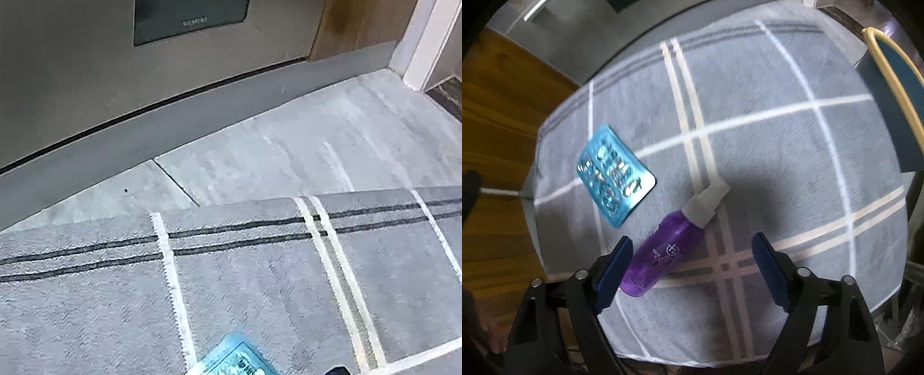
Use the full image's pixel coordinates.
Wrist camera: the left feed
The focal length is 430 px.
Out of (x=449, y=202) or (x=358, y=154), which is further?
(x=358, y=154)

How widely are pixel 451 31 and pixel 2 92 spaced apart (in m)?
1.014

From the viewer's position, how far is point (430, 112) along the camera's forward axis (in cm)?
100.3

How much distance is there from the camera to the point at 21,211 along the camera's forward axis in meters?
0.533

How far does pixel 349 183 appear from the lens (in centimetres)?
73.7

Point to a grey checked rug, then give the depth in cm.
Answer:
[85, 305], 24.7 cm

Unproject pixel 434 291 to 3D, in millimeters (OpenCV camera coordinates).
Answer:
(169, 76, 317)

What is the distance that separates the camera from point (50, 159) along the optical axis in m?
0.516

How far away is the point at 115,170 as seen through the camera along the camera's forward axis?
62.6 cm

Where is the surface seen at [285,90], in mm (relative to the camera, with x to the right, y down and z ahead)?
(109, -190, 824)

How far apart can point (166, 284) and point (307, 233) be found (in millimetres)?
117

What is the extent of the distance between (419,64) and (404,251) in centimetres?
87.3

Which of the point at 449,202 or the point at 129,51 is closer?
the point at 449,202

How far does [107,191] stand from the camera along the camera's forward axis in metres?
0.612

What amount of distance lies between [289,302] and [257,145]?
49.1 cm

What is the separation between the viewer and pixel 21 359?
21.1cm

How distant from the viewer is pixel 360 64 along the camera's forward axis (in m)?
0.987

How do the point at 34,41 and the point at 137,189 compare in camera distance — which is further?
the point at 137,189
